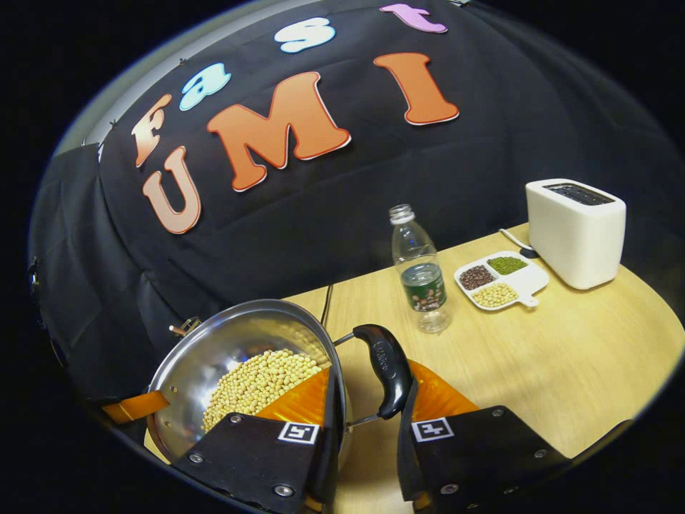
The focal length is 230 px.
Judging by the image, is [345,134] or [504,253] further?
[345,134]

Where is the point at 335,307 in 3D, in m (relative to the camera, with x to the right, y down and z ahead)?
(-0.017, 0.131, 0.511)

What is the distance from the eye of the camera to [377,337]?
0.431ft

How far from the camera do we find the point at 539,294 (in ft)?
0.875

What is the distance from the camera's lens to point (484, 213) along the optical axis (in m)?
0.544

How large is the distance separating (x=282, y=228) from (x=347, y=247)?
7.57 inches

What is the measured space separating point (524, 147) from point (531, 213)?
0.308 meters

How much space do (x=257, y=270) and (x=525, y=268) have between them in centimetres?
70.2

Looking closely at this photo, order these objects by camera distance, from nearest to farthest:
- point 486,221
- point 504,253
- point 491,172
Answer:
point 504,253, point 491,172, point 486,221

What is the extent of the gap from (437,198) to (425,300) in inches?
14.88

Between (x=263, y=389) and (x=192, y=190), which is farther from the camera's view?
(x=192, y=190)

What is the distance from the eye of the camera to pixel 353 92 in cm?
43.7

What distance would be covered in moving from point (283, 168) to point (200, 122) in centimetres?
34.0

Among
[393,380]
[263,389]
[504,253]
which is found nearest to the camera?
[393,380]

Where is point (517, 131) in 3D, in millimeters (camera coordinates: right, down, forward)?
(485, -416, 403)

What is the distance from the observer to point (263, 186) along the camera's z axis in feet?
1.840

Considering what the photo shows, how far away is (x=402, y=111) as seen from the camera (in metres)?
0.452

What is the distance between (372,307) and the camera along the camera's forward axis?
455 mm

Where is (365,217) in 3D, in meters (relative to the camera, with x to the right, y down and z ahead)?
(0.061, -0.120, 0.596)

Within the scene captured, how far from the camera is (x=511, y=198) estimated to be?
1.672 ft

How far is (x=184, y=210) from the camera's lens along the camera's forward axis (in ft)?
1.920

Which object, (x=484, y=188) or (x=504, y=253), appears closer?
(x=504, y=253)

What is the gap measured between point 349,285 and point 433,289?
12.32 inches
